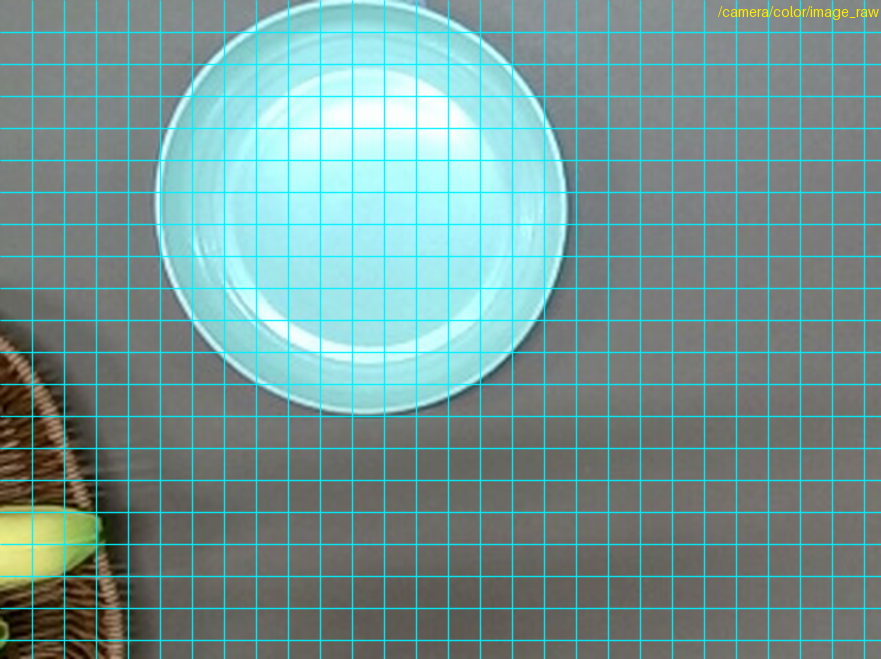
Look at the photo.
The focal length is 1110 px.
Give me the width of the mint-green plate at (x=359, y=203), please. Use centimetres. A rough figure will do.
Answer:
About 20 centimeters
